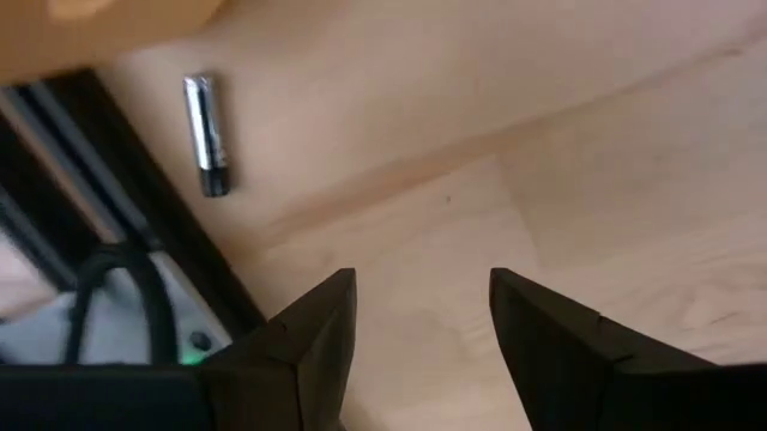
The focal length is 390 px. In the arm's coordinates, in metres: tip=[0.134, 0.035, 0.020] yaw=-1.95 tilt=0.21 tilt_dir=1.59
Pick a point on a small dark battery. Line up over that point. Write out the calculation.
Small dark battery: pixel (198, 83)
Where the gripper would land: (432, 238)
Error right in the image ≈ -0.081 m
Error up in the image ≈ 0.052 m
Image right, in the arm's axes = (cos(yaw), sin(yaw)) = (cos(-1.95), sin(-1.95)) = (-0.370, -0.929)
Image up, in the arm's axes = (-sin(yaw), cos(yaw)) = (0.929, -0.370)
Move = error right * image right + error up * image up = -0.081 * (-0.370, -0.929) + 0.052 * (0.929, -0.370) = (0.078, 0.056) m
Target = tip + move = (0.134, 0.035) + (0.078, 0.056) = (0.212, 0.091) m
Distance to move = sqrt(0.078^2 + 0.056^2) = 0.096 m
Lined up to begin with (within 0.02 m)? 0.096 >= 0.02, so no
